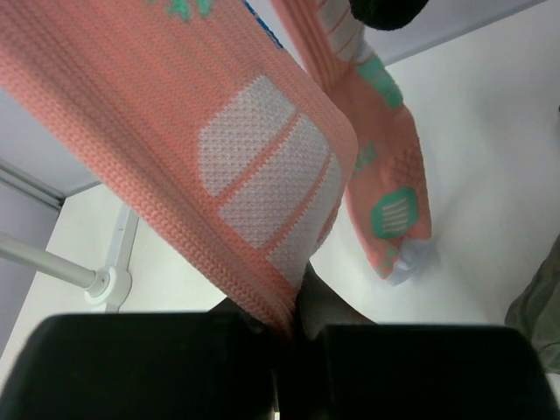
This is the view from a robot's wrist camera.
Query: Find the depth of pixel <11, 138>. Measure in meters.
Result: The depth is 0.593 meters.
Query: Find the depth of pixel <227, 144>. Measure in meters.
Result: The depth is 0.078 meters.
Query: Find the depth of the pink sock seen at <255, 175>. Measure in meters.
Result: The depth is 0.080 meters.
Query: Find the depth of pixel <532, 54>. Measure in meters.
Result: The depth is 0.365 meters.
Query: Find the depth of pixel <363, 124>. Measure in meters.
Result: The depth is 0.203 meters.
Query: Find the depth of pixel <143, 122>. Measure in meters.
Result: The depth is 0.070 meters.
